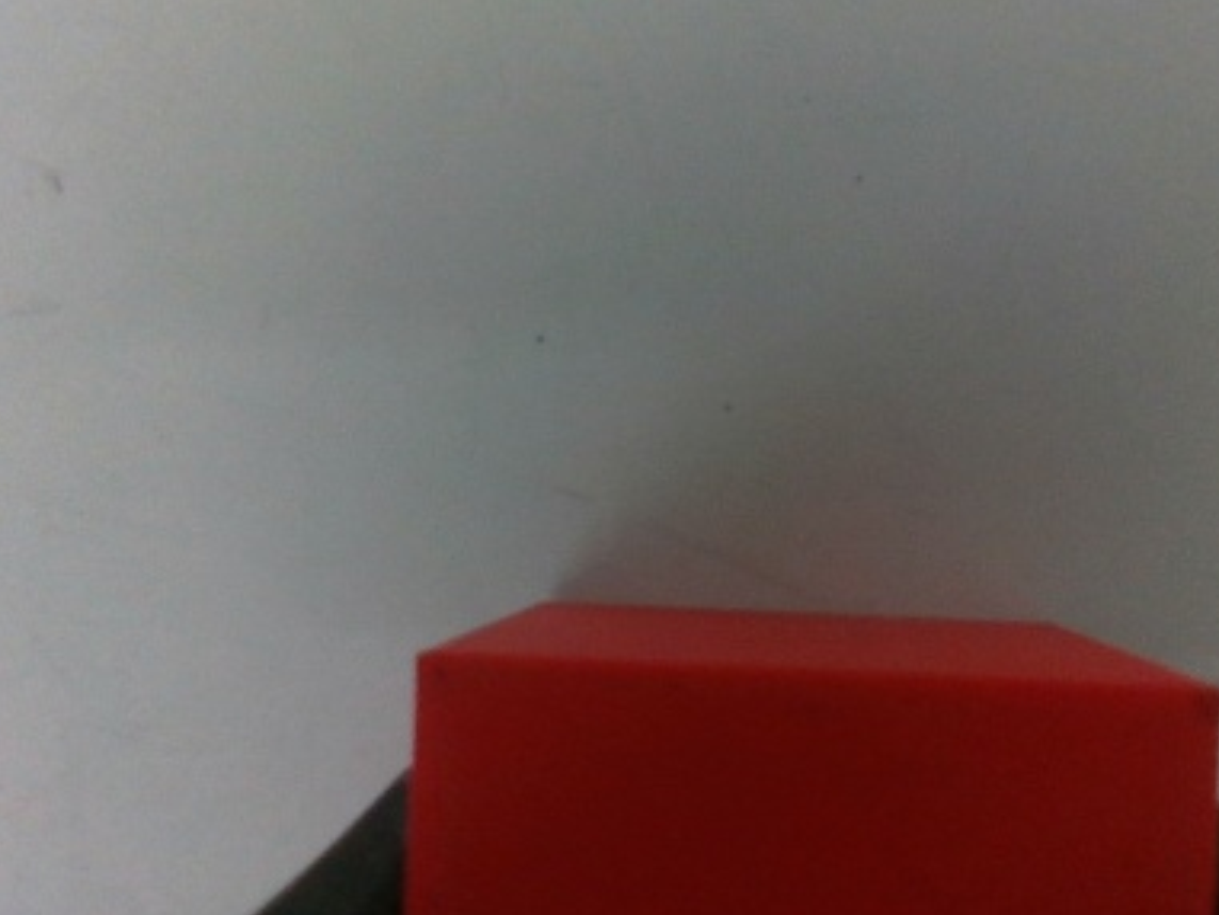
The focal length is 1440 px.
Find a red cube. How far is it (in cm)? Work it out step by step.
Position in the image: (814, 843)
Edges: (411, 838), (1217, 838)
Apparent size = 1217 - 411 = 806 px
Real size ≈ 5.3 cm
Distance from the camera = focal length × real size / apparent size = 1440 × 5.3 / 806 = 9.5 cm
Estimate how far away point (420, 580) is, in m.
0.146
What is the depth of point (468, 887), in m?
0.096
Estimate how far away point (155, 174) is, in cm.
14.6
